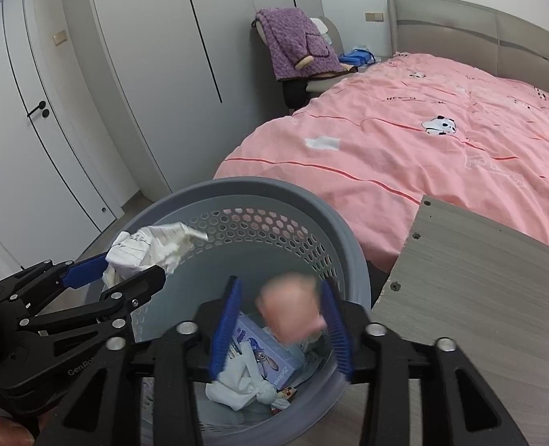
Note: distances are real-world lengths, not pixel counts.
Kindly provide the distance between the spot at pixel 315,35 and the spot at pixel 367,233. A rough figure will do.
1.38 m
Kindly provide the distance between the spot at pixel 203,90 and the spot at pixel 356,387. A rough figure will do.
1.37 m
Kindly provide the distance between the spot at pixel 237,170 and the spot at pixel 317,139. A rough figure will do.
0.19 m
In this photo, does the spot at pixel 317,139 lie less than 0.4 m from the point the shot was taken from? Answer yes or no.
no
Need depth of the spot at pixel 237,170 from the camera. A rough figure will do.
0.54 m
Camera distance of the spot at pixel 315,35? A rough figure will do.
1.12 m
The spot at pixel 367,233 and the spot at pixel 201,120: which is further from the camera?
the spot at pixel 201,120
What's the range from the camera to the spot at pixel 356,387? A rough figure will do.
0.12 m
